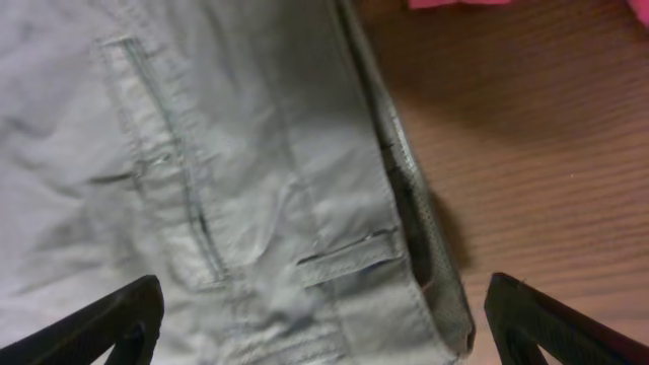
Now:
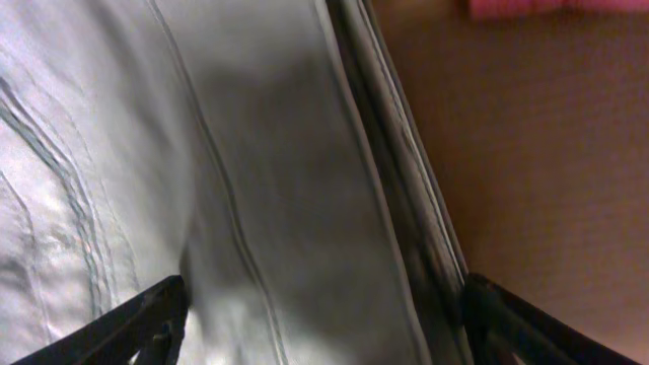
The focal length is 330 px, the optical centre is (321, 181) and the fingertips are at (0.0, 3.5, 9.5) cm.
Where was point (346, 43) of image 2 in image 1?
[344, 29]
